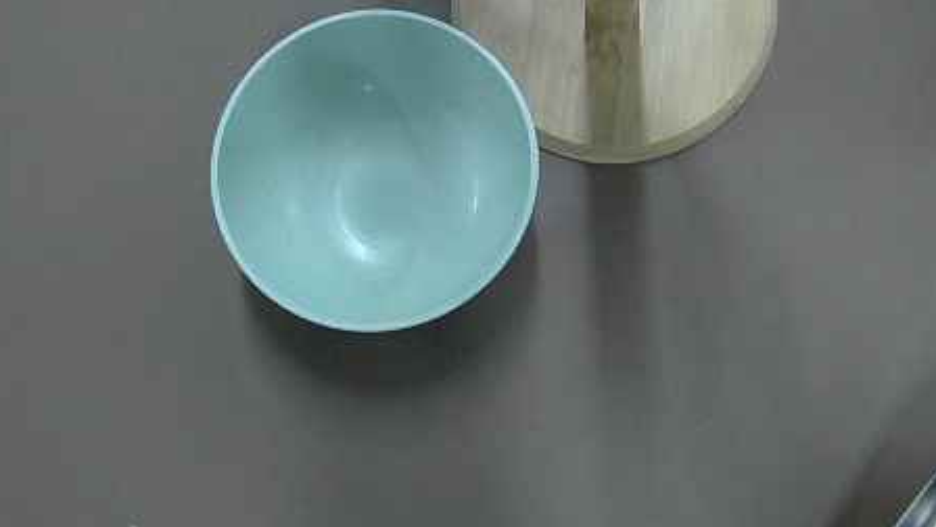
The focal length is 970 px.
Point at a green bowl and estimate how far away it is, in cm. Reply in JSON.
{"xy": [375, 166], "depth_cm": 44.8}
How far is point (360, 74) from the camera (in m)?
0.432
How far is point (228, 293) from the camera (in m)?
0.451
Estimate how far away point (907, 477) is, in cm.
42.0
